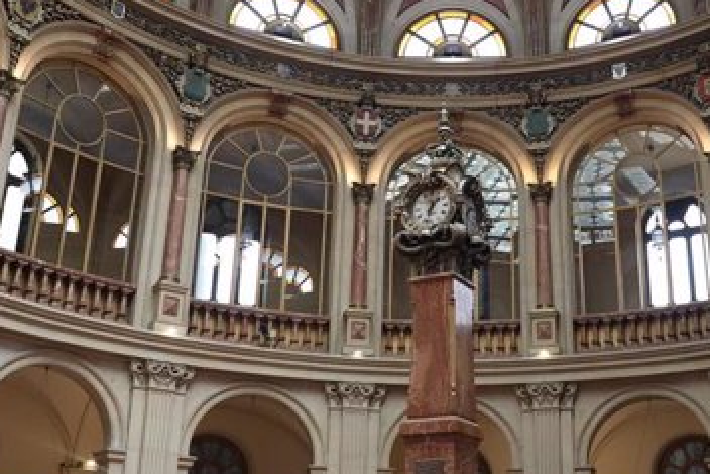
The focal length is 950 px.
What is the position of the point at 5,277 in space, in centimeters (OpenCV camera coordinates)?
(-565, 65, 1623)

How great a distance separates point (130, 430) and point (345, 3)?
10.6 m

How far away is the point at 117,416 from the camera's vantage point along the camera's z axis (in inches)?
672

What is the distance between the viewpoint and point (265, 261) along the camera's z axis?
2005cm

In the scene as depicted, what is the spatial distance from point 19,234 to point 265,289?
4.77 meters

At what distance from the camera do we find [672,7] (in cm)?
2015

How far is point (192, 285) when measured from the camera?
61.7 feet

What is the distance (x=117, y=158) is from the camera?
1882 centimetres

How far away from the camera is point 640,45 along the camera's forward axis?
19.3 metres

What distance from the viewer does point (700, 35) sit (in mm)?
18580

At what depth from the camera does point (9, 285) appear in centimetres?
1628

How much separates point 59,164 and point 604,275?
11.4 m

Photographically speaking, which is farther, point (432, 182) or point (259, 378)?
point (259, 378)

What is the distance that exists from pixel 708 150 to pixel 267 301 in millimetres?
9406

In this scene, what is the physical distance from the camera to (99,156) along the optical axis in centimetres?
1857

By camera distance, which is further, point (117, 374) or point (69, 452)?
point (69, 452)

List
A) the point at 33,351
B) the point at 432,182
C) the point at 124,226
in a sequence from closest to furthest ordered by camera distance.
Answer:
the point at 432,182 < the point at 33,351 < the point at 124,226

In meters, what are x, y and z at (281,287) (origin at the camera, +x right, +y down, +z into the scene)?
(-1.49, 1.03, 19.96)

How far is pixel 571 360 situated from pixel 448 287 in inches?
313

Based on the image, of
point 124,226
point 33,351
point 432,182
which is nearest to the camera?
point 432,182

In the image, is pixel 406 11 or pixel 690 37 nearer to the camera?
pixel 690 37

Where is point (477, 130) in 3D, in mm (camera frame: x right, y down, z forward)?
(2658, -2325, 20558)

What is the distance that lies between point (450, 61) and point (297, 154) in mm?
3881
